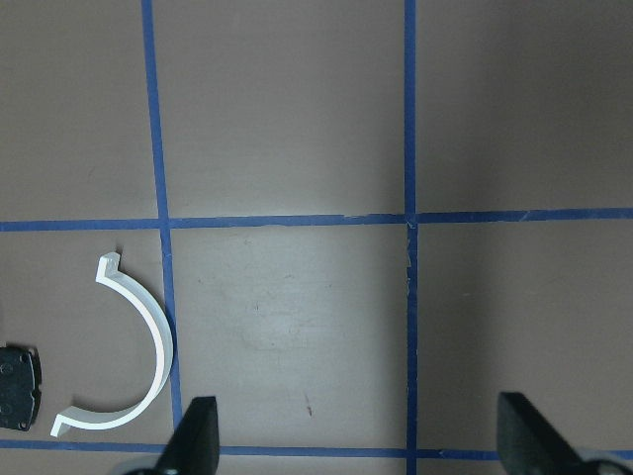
Q: Compute the depth of the surface at (220, 134) in camera coordinates. Roughly is fine. Say it as you would aloud.
A: forty-three centimetres
Q: I want to know how far the surface at (550, 416) is from the camera. Roughly is fine. Say it as you would aloud.
A: forty-five centimetres
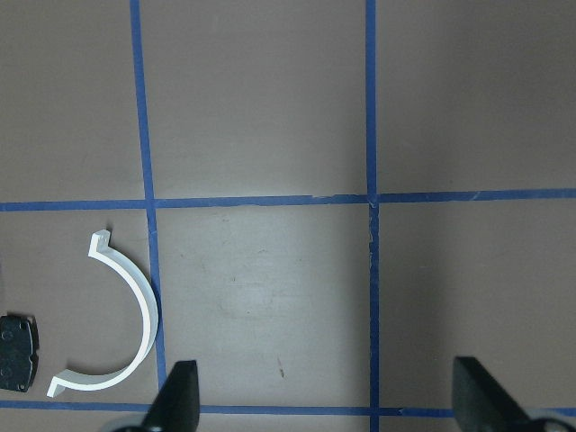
Q: Compute the depth of the surface at (345, 321) in camera coordinates. Roughly is fine. Say it as you would aloud.
A: forty-six centimetres
Q: I want to know how far the surface at (512, 305) is from the camera. Roughly is fine. Say it as you would aloud.
A: forty-four centimetres
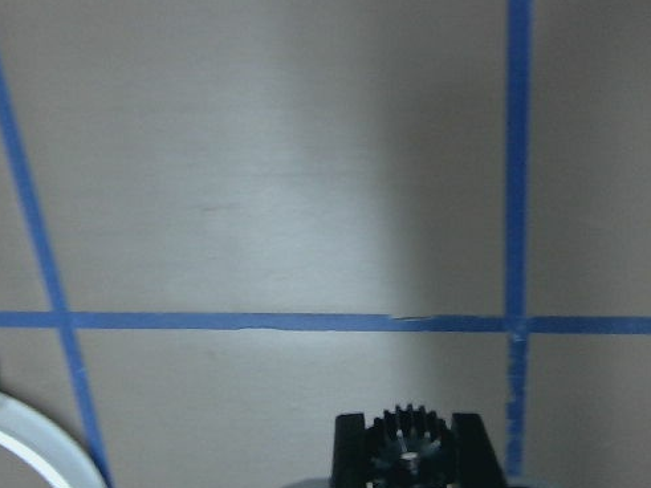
Q: Compute the depth of the surface at (540, 417) in camera coordinates. Roughly is fine. Say it as you would aloud.
A: thirty-two centimetres
Q: I want to know how far the surface at (475, 386) is from the camera. Roughly is fine. Say it as you would aloud.
A: thirty-two centimetres
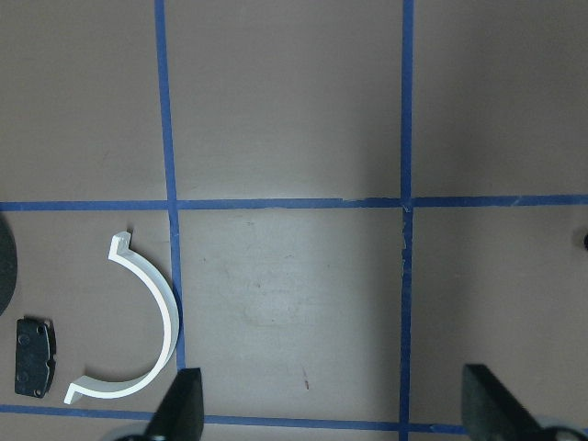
Q: Compute the depth of the surface at (5, 240) in camera coordinates. Roughly is fine. Say it as you would aloud.
A: forty-six centimetres
Q: I want to know how far the surface at (449, 394) is from the camera. Roughly is fine. Say it as you would aloud.
A: forty-four centimetres
